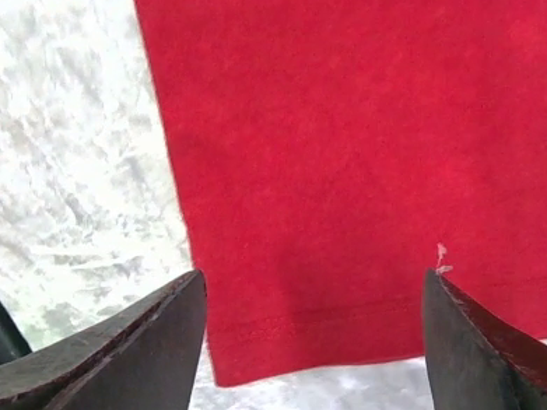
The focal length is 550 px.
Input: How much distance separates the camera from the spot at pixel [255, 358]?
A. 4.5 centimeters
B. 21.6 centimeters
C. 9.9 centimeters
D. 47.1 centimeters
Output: B.
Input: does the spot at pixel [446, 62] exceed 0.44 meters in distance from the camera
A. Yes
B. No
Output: B.
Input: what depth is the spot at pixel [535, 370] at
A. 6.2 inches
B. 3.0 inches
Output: B.
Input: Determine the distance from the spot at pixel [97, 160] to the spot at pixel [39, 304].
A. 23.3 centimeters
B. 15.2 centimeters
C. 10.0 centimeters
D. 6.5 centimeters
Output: D.
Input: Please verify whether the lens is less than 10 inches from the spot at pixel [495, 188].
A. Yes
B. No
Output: A.
